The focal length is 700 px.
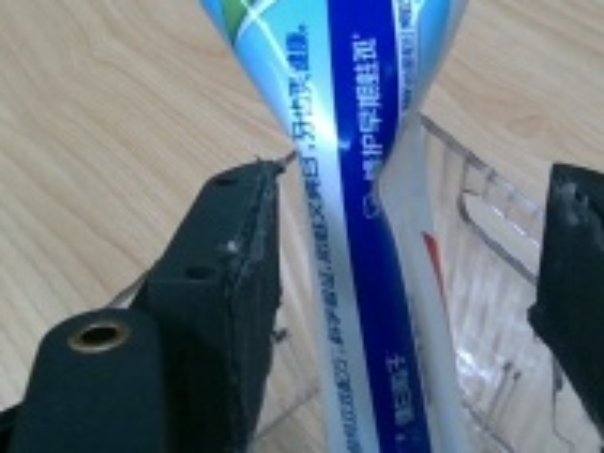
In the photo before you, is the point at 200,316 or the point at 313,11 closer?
the point at 200,316

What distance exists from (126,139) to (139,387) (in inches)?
10.06

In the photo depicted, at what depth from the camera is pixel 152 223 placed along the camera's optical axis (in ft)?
0.933

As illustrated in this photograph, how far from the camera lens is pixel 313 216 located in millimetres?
119

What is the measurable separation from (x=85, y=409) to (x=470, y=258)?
0.118 meters

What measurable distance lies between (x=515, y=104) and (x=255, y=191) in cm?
22.0

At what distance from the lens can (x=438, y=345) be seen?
0.453ft

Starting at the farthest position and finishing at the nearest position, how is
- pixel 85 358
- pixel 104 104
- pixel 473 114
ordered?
pixel 104 104 > pixel 473 114 > pixel 85 358

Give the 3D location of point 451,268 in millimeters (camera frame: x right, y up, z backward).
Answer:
(38, -11, -176)

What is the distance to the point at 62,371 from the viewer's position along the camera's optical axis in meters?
0.069

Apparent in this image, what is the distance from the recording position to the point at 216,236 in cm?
8.7

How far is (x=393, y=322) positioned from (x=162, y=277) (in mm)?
55

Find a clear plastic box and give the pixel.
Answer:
(509, 451)

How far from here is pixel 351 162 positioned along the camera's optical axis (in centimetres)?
11.3

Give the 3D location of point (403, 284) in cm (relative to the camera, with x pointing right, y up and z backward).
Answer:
(1.8, -1.0, -12.3)

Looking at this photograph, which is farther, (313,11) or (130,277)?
(130,277)

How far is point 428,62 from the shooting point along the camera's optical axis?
4.50 inches

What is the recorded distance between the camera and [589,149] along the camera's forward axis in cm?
27.7
